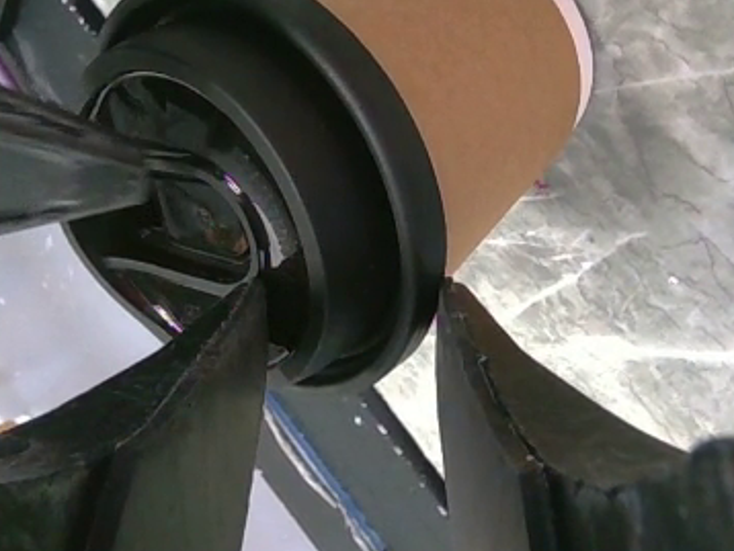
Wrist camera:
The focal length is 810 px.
Question: What's the camera depth reading for point (48,439)? Report lengths in centimetres.
Answer: 7.8 centimeters

Question: What's the camera depth reading for point (470,216)? Report lengths in centimetres.
Answer: 15.2 centimeters

Question: What's the camera depth reading for point (17,273)? Report lengths in centimetres.
Answer: 53.2 centimeters

Question: What's the camera depth reading for point (288,410)? Report lengths in centimetres.
Answer: 38.7 centimeters

Question: What's the camera depth reading for point (37,300)? Report lengths in centimetres.
Answer: 52.9 centimeters

Question: What's the camera depth reading for point (212,125)? Report lengths in centimetres.
Answer: 13.6 centimeters

Question: How far from the camera would you say point (165,269) is? Report lengths in centimetres.
Answer: 16.1 centimeters

Question: Not the pixel distance, the real one: how far is point (48,439) from point (288,410)? Report lengths in centimetres.
Answer: 31.3 centimeters

